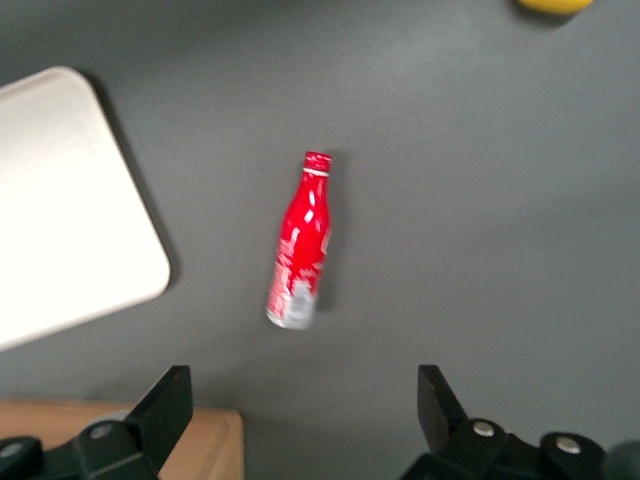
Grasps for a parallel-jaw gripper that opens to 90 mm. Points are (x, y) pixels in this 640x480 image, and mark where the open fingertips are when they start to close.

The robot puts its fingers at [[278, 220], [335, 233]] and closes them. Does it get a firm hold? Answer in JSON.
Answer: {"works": true}

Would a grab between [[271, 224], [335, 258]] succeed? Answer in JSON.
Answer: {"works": true}

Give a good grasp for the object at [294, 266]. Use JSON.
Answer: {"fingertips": [[272, 232], [336, 245]]}

